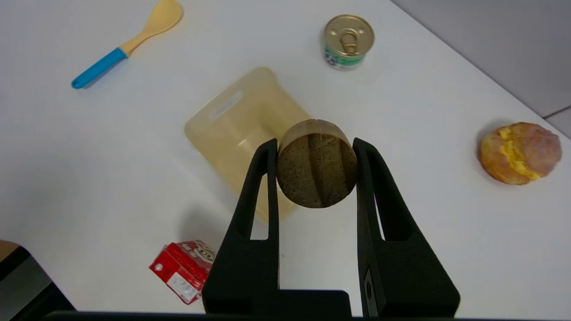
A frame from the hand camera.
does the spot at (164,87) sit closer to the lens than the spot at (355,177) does no
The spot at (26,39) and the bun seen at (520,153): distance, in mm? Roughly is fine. 659 millimeters
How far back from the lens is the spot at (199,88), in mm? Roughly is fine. 389 millimeters
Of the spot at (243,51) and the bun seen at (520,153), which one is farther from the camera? the spot at (243,51)
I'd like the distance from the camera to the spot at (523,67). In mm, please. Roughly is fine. 365 millimeters
